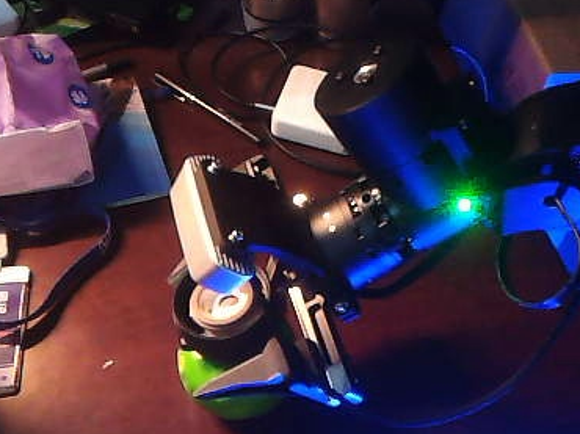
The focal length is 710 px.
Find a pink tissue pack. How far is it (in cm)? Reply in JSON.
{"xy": [18, 101], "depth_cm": 55.5}
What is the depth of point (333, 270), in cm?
40.1
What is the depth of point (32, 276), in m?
0.567
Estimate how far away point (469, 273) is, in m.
0.597
